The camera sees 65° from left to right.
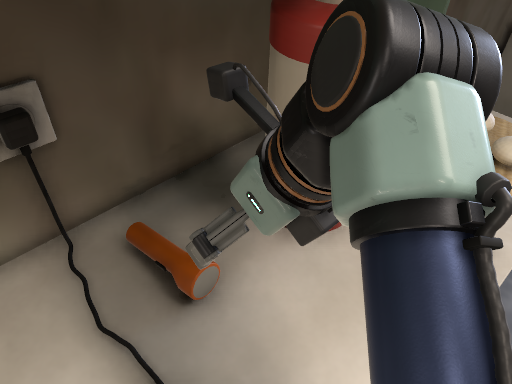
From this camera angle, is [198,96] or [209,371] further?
[198,96]

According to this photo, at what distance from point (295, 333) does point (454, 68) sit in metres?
0.400

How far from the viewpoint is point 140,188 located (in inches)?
26.67

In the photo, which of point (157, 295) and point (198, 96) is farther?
point (198, 96)

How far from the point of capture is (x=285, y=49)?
18.18 inches

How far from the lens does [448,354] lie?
5.53 inches

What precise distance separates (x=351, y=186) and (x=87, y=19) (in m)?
0.442

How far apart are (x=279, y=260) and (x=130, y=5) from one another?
39.4 cm

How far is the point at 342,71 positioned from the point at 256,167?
0.107 m

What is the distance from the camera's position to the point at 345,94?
180 mm

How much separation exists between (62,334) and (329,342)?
1.068 feet

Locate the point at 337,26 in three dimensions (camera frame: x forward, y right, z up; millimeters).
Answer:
(191, 39, 78)

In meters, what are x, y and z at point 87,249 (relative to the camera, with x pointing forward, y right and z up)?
(0.589, -0.246, -0.084)

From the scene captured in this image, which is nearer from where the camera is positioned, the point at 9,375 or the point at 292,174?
the point at 292,174

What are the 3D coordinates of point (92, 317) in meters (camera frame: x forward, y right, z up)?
(0.508, -0.206, -0.158)

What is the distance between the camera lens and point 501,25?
5.300 ft

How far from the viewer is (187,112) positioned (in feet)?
2.185

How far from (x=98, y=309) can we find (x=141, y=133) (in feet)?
0.866

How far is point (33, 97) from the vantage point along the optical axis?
47.1 cm

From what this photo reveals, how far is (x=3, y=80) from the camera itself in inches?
17.68

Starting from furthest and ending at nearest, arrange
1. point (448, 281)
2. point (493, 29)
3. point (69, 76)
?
point (493, 29) > point (69, 76) > point (448, 281)

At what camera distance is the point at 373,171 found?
6.32 inches

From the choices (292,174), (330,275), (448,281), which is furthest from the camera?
(330,275)
